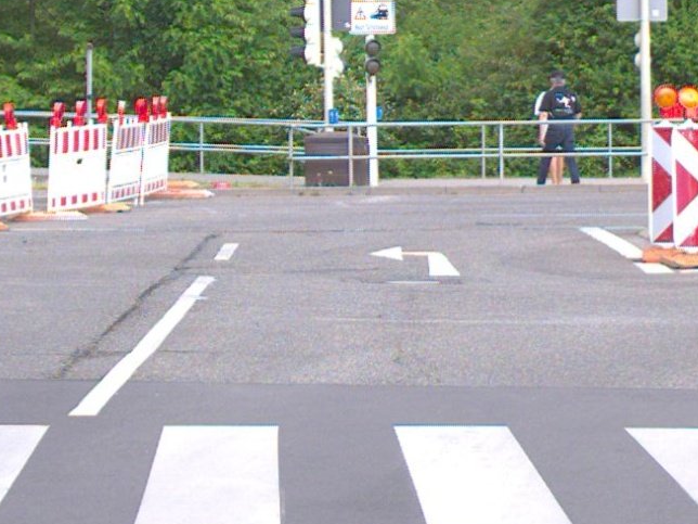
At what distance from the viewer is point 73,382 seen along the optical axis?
1890cm

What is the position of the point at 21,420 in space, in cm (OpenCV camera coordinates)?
(-148, 71, 1681)

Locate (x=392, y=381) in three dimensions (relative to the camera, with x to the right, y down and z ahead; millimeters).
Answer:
(226, 613, 19352)

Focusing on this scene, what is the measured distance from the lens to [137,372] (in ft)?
63.7

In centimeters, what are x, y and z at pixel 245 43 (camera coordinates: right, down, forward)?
(-185, -386, 6609)

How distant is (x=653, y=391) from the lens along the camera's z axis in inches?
753

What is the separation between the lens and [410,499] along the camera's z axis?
13.7m

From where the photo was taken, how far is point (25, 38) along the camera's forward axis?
69142mm

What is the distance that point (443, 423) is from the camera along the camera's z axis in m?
16.9

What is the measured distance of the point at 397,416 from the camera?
1710cm

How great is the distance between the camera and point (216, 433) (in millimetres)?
16271

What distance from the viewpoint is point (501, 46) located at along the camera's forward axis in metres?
66.9
